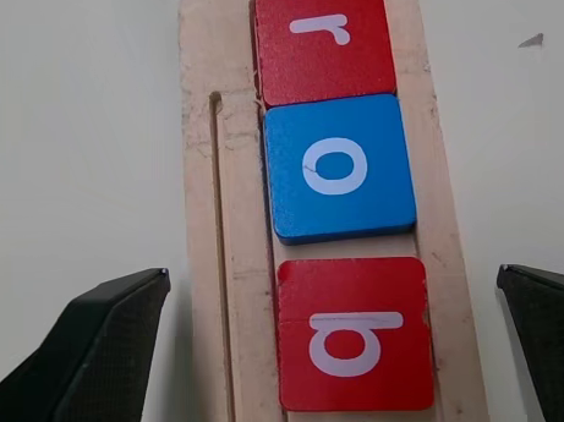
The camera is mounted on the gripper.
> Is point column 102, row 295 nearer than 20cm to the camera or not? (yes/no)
Yes
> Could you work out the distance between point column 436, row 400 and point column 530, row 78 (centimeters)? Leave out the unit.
8
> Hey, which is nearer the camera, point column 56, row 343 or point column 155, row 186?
point column 56, row 343
